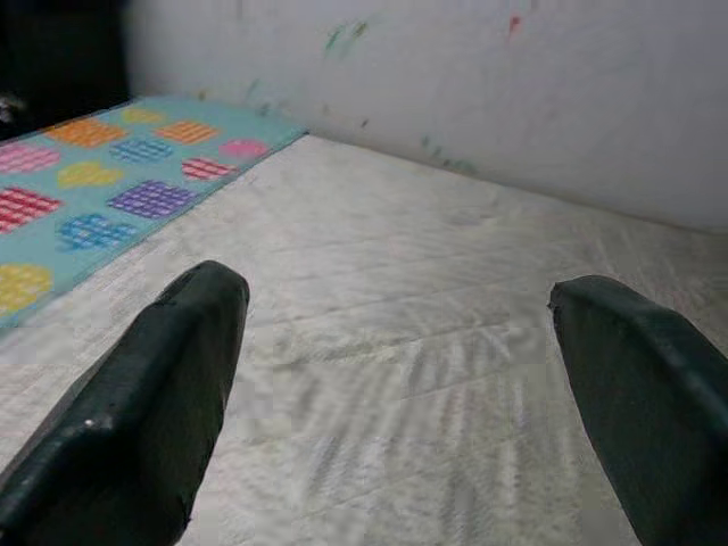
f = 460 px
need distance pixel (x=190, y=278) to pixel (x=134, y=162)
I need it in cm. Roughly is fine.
Approx. 109 cm

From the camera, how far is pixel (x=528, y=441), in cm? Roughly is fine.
Approx. 58 cm

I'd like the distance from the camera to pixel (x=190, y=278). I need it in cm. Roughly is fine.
Approx. 9 cm

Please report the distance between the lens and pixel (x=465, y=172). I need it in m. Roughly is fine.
Approx. 1.30 m

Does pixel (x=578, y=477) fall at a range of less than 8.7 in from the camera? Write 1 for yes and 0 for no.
0

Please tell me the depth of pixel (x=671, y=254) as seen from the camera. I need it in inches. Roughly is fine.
Approx. 42 in

